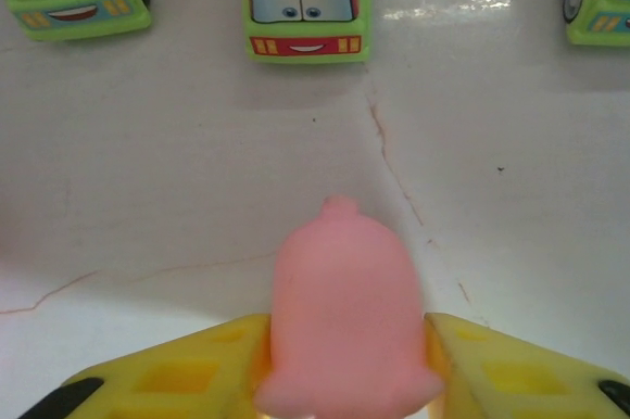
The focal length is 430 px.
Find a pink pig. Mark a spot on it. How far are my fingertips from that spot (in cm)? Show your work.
Where the fingertips would meet: at (351, 336), depth: about 9.4 cm
Pink pig: at (351, 373), depth: about 7.4 cm
Forward = object depth - fingertip depth = 7.4 - 9.4 = -2.0 cm
Right of the fingertips: about 0.0 cm
Down from the fingertips: about -0.1 cm
Total distance = sqrt(forward^2 + right^2 + down^2) = sqrt((-2.0)^2 + 0.0^2 + (-0.1)^2) = 2.0 cm
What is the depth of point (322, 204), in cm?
10.3
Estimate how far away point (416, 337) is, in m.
0.079
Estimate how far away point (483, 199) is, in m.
0.102
